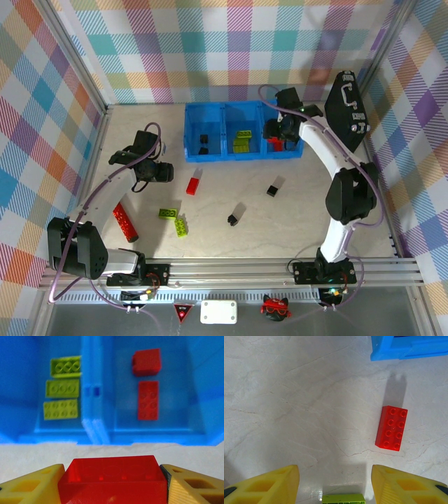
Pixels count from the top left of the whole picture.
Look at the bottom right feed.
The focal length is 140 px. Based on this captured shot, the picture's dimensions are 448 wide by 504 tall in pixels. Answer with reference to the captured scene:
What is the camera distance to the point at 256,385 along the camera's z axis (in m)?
0.207

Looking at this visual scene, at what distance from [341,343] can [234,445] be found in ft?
0.748

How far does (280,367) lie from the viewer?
20.8cm

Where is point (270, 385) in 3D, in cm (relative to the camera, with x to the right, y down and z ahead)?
(-9.6, -5.3, 20.8)

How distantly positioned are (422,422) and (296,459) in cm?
21.1

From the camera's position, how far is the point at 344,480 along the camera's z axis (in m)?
0.218

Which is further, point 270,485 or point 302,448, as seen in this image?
point 302,448

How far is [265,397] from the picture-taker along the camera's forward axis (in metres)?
0.208

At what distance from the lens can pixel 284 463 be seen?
213mm

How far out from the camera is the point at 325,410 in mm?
214

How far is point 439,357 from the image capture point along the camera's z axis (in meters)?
0.220

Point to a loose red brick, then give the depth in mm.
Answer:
(391,427), 198 mm

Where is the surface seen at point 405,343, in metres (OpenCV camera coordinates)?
(0.085, -0.092, 0.161)

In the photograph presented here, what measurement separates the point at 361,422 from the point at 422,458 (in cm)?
11.8

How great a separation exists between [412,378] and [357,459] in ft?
0.513

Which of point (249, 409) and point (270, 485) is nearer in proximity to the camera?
point (270, 485)

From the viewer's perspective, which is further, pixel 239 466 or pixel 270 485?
pixel 239 466

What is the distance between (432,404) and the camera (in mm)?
221
